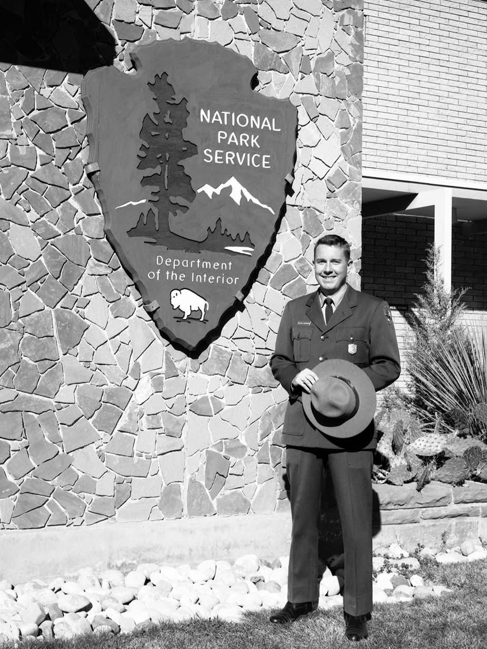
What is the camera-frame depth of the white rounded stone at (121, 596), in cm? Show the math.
Opposite edges: (109, 595), (135, 595)
Real size parallel to the image plane ≈ 14.6 cm
Size in the image = 135 − 109 = 26 px
Focal length ≈ 890 px
Depth = focal length × real size ÷ size in the image = 890 × 14.6 ÷ 26 = 499.8 cm
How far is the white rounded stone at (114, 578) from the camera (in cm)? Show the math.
Opposite edges: (101, 579), (124, 579)
Real size parallel to the image plane ≈ 13.9 cm
Size in the image = 124 − 101 = 23 px
Depth = focal length × real size ÷ size in the image = 890 × 13.9 ÷ 23 = 537.9 cm
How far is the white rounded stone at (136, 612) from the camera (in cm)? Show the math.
Opposite edges: (137, 599), (137, 624)
Real size parallel to the image plane ≈ 14.0 cm
Size in the image = 624 − 599 = 25 px
Depth = focal length × real size ÷ size in the image = 890 × 14.0 ÷ 25 = 498.4 cm
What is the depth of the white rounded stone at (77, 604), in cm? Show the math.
Opposite edges: (58, 604), (91, 603)
Real size parallel to the image plane ≈ 18.3 cm
Size in the image = √((91 − 58)² + (604 − 603)²) = 33 px
Depth = focal length × real size ÷ size in the image = 890 × 18.3 ÷ 33 = 493.5 cm
